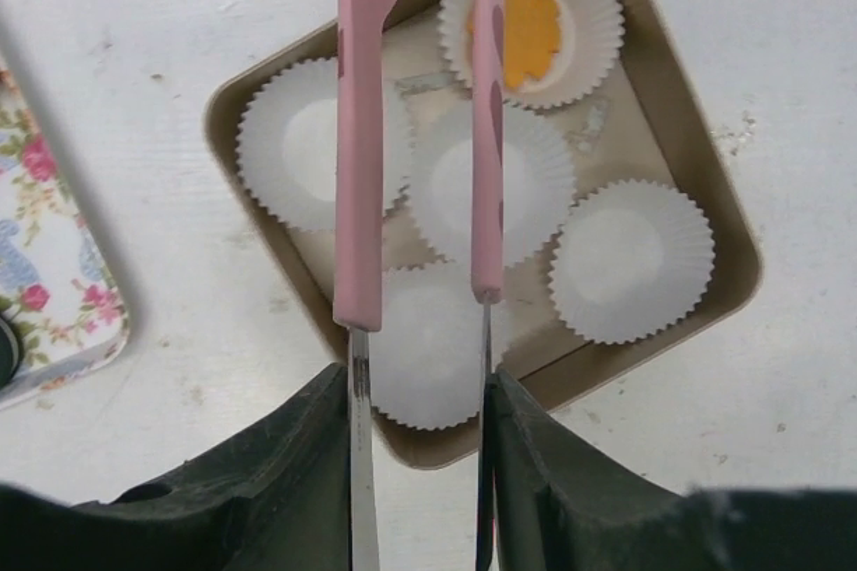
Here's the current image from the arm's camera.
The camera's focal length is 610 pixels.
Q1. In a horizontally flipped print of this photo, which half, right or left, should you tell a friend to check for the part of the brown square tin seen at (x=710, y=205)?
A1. left

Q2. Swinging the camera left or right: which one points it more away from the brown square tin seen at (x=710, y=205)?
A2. left

